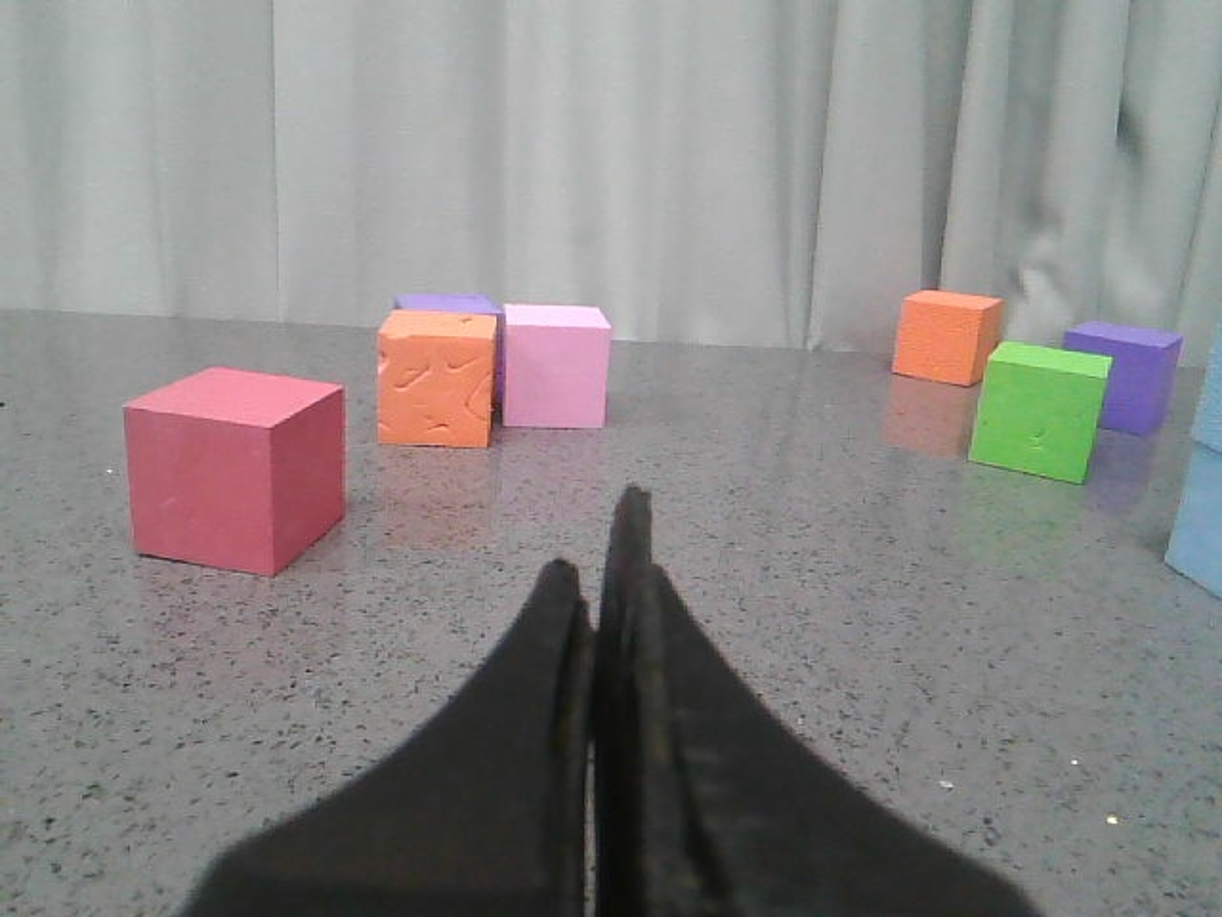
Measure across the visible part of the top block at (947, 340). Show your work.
True size ≈ 6.6 cm
Endpoints: (942, 380), (954, 293)
Apparent size = √((954 − 942)² + (380 − 293)²) = 88 px
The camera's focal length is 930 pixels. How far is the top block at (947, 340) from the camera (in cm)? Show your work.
Depth = focal length × true size / apparent size = 930 × 6.6 / 88 = 69.8 cm
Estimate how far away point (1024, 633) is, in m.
0.353
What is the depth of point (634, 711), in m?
0.080
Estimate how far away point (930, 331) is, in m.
0.716
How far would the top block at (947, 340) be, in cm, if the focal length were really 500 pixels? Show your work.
Depth = focal length × true size / apparent size = 500 × 6.6 / 88 = 37.5 cm
